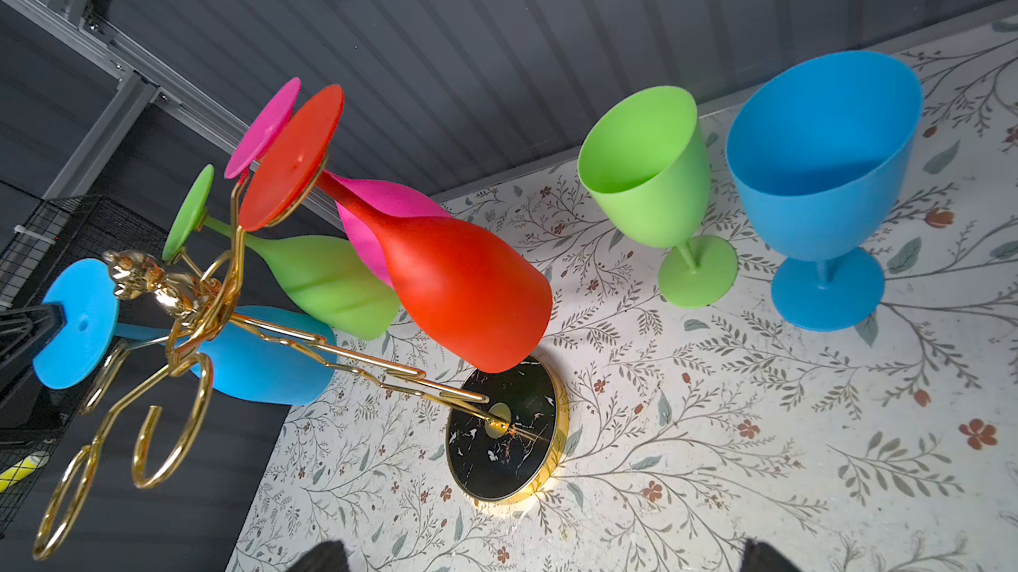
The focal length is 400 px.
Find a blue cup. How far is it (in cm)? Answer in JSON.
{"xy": [824, 129], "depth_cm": 23.9}
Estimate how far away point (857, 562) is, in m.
0.26
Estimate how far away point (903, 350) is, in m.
0.28
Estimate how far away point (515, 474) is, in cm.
40.1
